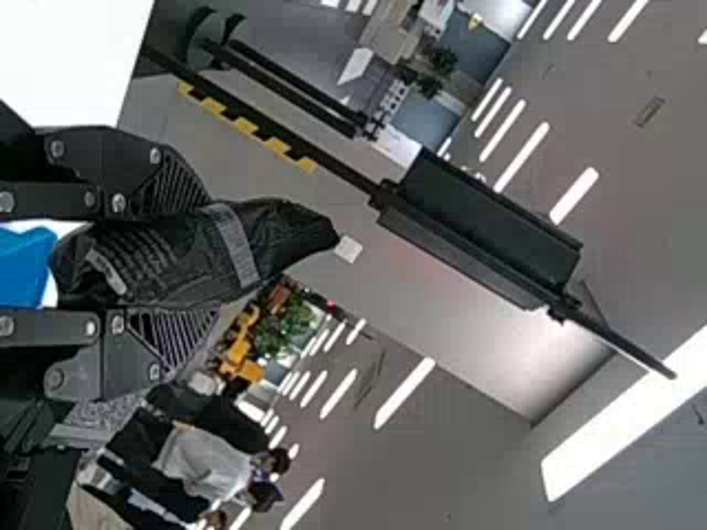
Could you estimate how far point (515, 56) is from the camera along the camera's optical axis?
975.4 cm

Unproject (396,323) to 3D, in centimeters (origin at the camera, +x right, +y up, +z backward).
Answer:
(23.9, -32.4, -265.0)

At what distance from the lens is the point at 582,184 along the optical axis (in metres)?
3.985

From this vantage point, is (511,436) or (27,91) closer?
(27,91)

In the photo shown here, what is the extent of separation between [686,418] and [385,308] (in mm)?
1431

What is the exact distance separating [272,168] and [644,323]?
2.067 m

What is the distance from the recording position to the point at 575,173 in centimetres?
425.9

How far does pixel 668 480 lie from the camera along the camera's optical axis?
1.815m

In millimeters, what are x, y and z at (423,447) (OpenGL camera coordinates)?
(587, -1539, -4022)

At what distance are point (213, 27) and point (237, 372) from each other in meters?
8.676

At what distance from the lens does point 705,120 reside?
287.1 cm

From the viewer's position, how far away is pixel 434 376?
469.8cm

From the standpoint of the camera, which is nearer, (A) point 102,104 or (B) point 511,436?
(A) point 102,104

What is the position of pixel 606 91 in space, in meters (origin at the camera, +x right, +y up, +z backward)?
(2.484, 1.707, -4.606)

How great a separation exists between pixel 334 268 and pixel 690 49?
325.7cm

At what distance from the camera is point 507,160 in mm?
6488

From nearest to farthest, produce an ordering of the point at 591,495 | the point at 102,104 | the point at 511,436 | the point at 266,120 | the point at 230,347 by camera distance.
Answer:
the point at 102,104 < the point at 266,120 < the point at 591,495 < the point at 511,436 < the point at 230,347

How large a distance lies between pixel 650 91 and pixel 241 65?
330.4cm

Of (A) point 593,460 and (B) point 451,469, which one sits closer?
(A) point 593,460

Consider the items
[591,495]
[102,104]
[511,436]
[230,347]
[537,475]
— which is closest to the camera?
[102,104]

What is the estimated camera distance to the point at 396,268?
8.242ft

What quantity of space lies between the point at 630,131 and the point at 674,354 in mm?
2296

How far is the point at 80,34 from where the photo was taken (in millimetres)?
451
